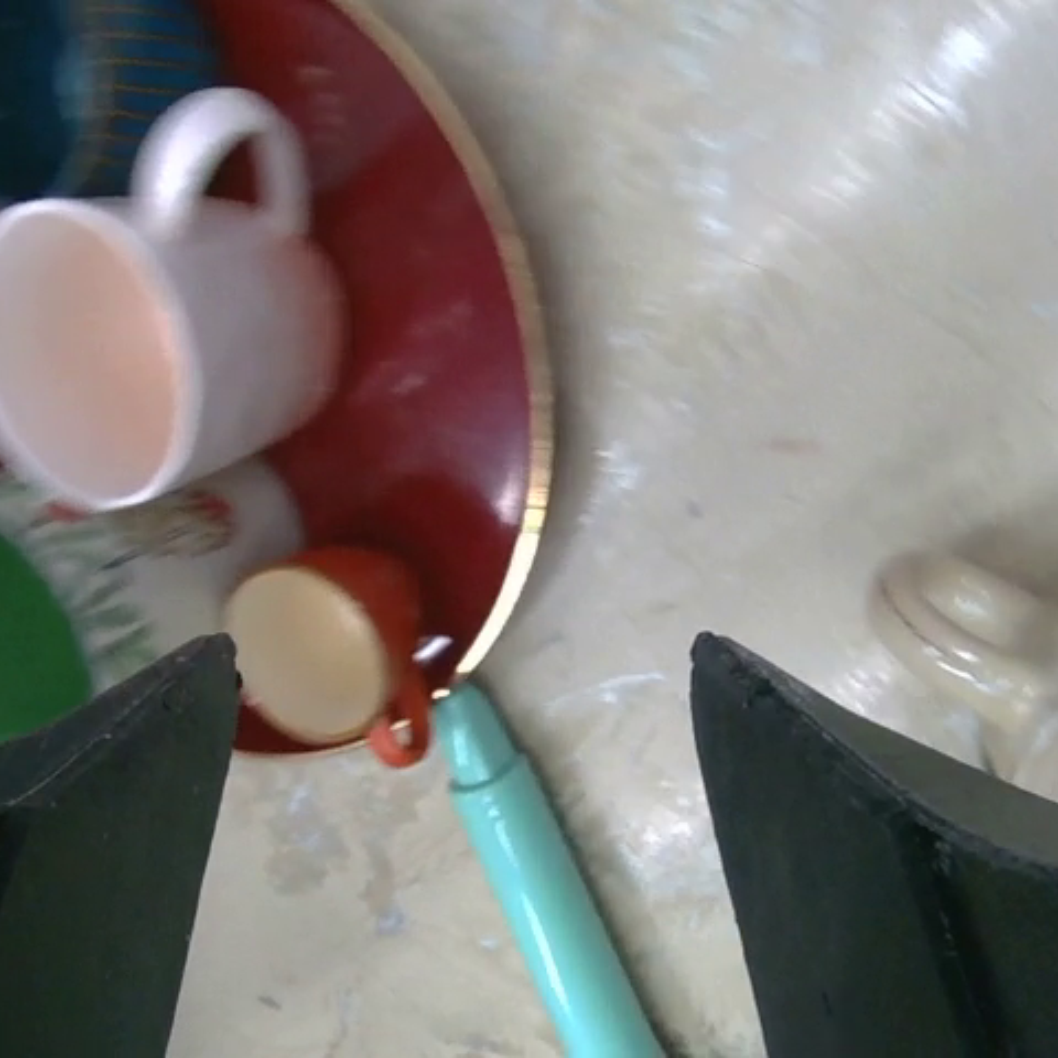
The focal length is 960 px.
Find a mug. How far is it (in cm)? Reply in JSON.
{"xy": [199, 336], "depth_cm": 25.4}
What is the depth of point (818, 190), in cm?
25.7
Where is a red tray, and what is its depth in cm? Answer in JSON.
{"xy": [413, 468], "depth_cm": 33.8}
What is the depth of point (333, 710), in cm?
31.6
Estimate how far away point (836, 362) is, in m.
0.27
